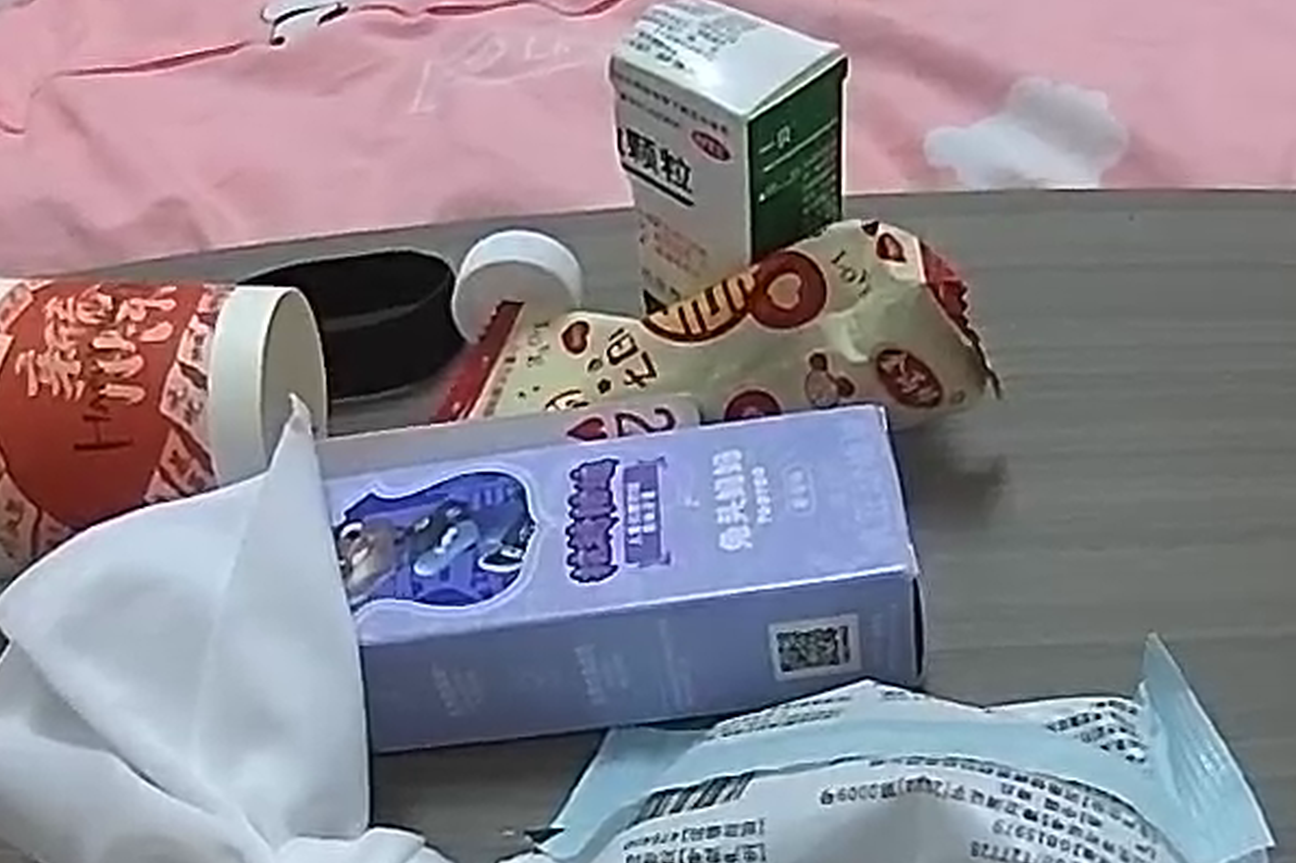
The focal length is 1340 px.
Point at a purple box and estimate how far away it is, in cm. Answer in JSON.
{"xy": [642, 572], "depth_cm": 22.2}
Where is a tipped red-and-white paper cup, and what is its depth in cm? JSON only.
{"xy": [88, 420], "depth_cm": 24.2}
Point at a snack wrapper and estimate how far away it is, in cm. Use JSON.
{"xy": [773, 344], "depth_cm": 26.2}
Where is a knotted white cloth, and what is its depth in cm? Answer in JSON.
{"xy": [207, 746], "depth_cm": 20.6}
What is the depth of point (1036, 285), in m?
0.312
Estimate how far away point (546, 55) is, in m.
0.576
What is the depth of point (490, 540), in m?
0.232
